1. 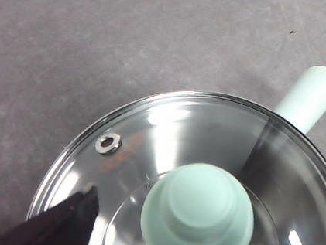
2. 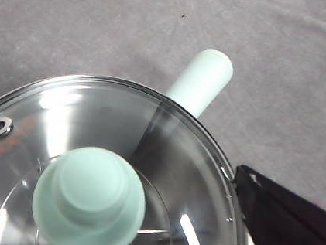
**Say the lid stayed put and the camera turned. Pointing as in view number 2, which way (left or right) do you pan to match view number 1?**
Left.

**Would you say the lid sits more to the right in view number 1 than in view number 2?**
Yes.

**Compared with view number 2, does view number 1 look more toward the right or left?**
Left.

